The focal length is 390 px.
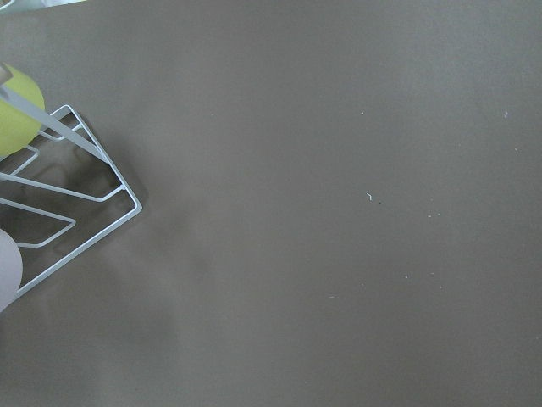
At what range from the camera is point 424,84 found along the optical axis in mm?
410

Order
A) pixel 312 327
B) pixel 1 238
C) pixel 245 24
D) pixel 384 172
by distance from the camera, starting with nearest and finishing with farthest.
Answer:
pixel 1 238
pixel 312 327
pixel 384 172
pixel 245 24

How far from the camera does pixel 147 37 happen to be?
0.42 metres

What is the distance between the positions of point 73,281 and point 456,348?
0.37 m

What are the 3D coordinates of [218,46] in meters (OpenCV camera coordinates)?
(-0.057, -0.170, 0.419)

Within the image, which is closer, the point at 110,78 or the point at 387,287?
the point at 387,287

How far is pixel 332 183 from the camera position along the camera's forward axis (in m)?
0.39

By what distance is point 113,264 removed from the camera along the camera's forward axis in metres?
0.38

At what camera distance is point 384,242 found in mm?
383

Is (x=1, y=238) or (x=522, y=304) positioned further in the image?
(x=522, y=304)

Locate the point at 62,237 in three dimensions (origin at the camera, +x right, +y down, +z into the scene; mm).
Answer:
(-205, 31, 385)

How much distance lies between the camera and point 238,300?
375 mm

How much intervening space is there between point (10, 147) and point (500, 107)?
45.8 centimetres

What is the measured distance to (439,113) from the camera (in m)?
0.41

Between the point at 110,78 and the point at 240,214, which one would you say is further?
the point at 110,78

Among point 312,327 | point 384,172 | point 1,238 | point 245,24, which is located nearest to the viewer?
point 1,238

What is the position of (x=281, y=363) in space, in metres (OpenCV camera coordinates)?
(0.009, 0.146, 0.365)

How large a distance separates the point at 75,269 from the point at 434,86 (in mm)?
405

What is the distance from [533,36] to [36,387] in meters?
0.61

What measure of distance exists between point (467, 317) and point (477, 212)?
102mm

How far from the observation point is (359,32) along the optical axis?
420 mm

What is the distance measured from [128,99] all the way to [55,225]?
5.74 inches

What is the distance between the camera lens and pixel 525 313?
0.37 metres
